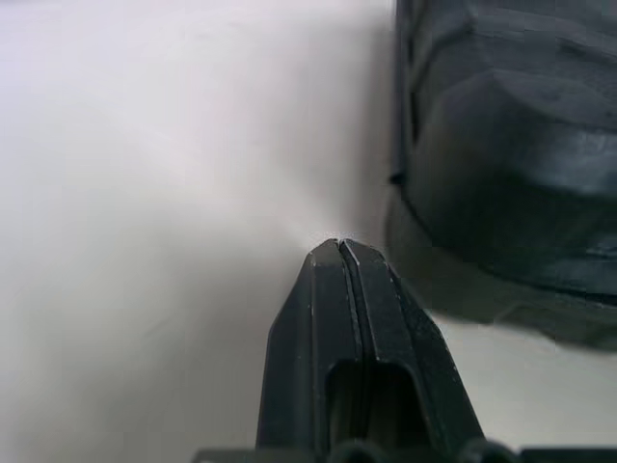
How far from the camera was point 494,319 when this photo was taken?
9.2 centimetres

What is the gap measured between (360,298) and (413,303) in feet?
0.033

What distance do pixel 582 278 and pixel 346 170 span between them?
80mm

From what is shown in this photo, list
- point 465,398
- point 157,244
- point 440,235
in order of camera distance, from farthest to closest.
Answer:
point 157,244 > point 440,235 > point 465,398

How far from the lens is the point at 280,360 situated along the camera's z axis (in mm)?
60

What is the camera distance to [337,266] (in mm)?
73

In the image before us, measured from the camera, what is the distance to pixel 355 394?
0.200 feet

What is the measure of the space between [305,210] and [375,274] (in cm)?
5.5

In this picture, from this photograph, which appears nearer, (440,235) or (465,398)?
(465,398)

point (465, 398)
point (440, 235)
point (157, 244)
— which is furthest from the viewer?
point (157, 244)

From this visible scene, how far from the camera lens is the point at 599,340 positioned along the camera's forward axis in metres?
0.097

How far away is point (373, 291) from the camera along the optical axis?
0.068 m

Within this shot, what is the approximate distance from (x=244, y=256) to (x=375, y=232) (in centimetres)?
4.1

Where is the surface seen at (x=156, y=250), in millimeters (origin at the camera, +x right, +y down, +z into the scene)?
(-43, 5, 109)

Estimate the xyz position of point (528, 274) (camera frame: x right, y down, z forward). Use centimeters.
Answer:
(4.5, 0.9, 7.7)

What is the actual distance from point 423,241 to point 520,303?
0.082ft

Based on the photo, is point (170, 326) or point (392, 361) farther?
point (170, 326)

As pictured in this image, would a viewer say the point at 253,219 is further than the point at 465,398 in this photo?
Yes

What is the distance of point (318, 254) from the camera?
0.079 m

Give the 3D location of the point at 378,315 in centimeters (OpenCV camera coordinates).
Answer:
(1.2, 1.4, 6.4)

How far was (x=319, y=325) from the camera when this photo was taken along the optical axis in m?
0.062

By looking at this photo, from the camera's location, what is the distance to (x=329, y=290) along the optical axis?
0.222ft
